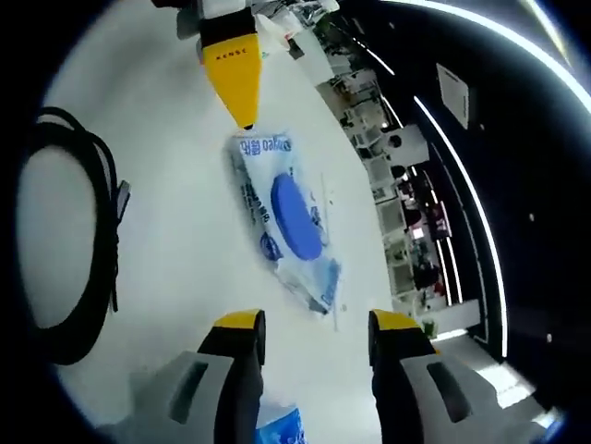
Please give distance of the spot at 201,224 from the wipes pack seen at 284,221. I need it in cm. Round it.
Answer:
9 centimeters.
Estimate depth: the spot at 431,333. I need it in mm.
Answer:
2674 millimeters.
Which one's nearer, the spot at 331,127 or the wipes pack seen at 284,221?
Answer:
The wipes pack seen at 284,221.
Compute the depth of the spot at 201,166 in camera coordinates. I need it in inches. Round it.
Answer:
6 inches.
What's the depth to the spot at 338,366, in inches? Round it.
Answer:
10 inches.
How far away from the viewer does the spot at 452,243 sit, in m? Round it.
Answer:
4.34 meters.
